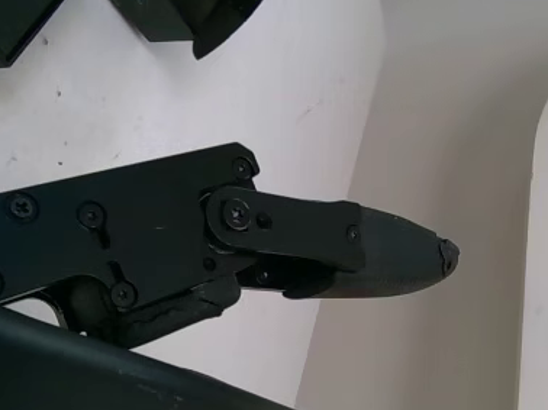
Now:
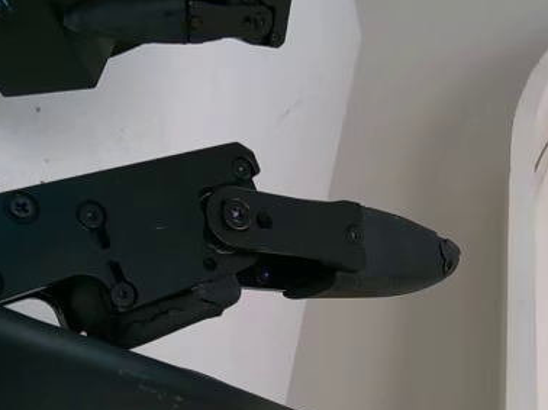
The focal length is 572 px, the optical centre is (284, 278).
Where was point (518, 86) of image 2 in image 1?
[544, 93]
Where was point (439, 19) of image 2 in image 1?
[467, 25]
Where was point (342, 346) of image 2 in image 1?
[357, 348]
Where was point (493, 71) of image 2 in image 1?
[519, 78]
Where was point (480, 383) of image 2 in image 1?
[495, 390]
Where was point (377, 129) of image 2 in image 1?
[400, 134]
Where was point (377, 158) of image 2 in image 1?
[399, 162]
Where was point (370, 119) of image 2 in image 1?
[393, 123]
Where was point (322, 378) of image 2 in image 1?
[336, 379]
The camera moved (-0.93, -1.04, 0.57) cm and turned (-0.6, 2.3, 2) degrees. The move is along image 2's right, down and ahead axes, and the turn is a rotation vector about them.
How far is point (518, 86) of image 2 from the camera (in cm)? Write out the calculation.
Match in image 1: (544, 93)
Lens distortion: small
Corrected for the turn = (544, 93) rotated by (0.6, -2.3, -2) degrees = (511, 81)
Shift in x = 511 - 518 = -7 px, too small to triangulate
Estimated depth ~ 107.5 cm
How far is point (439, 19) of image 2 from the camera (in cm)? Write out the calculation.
Match in image 1: (467, 25)
Lens distortion: small
Corrected for the turn = (467, 25) rotated by (0.6, -2.3, -2) degrees = (434, 15)
Shift in x = 434 - 439 = -5 px, too small to triangulate
Estimated depth ~ 119.3 cm
